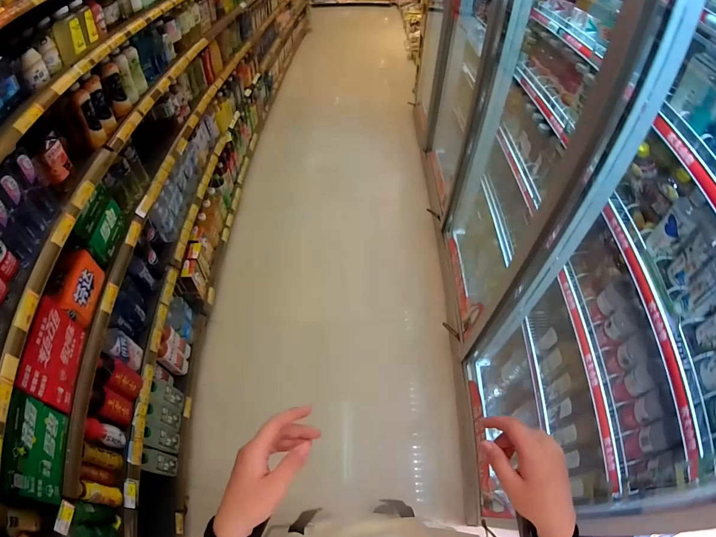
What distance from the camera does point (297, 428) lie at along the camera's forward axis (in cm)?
34.7

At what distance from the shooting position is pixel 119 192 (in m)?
0.936

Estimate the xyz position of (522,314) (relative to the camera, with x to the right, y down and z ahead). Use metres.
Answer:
(0.529, 0.141, 1.085)

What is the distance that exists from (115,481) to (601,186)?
4.887 feet

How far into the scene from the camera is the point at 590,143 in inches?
21.91

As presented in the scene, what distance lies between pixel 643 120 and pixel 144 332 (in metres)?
1.494

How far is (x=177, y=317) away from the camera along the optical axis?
1356 millimetres

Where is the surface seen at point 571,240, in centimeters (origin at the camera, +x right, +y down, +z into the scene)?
(52.2, -7.7, 79.1)

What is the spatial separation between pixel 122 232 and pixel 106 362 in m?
0.385

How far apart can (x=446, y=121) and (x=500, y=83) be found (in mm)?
873

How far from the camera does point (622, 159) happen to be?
56.4 centimetres

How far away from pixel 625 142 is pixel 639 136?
0.035m

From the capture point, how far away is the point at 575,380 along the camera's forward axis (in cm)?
82.4

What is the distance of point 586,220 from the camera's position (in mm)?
728

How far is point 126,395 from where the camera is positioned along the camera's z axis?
35.53 inches

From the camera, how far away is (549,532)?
0.792 feet

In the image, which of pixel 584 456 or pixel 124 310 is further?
pixel 124 310

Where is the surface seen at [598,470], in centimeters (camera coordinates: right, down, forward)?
(52.6, 43.6, 58.3)

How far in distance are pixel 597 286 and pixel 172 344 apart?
1.451 meters
